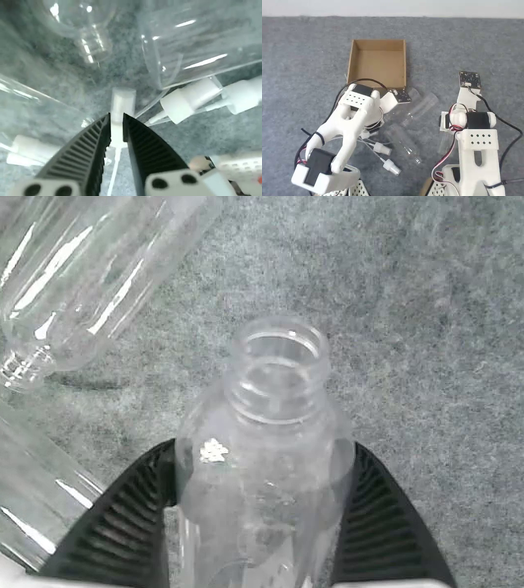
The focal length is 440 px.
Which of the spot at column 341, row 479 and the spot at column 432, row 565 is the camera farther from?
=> the spot at column 341, row 479
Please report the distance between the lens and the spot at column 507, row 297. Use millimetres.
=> 187 millimeters
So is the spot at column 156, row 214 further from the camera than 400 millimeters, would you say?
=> no
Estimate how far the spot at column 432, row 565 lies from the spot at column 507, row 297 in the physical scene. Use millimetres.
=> 145 millimeters
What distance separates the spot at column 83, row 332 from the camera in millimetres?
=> 201 millimeters
